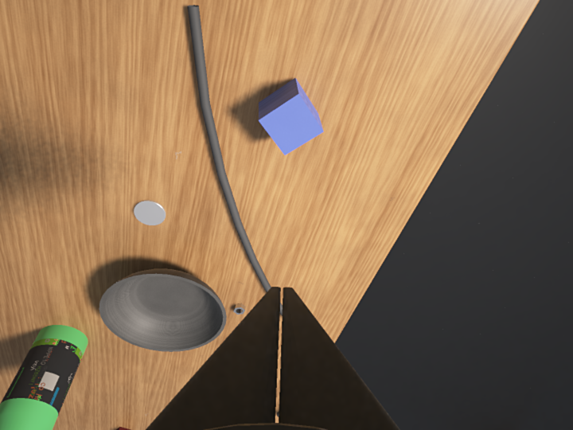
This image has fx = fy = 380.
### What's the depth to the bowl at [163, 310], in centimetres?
34.6 centimetres

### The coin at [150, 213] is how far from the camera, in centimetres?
28.1 centimetres

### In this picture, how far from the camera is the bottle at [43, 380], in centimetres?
31.7 centimetres

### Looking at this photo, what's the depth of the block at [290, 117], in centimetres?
21.4 centimetres

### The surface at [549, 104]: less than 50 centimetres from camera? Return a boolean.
False

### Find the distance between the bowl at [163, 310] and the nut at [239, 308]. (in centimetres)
6.9 centimetres

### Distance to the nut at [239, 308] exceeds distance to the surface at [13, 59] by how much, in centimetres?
13.5 centimetres

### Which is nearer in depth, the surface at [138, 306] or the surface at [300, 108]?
The surface at [300, 108]

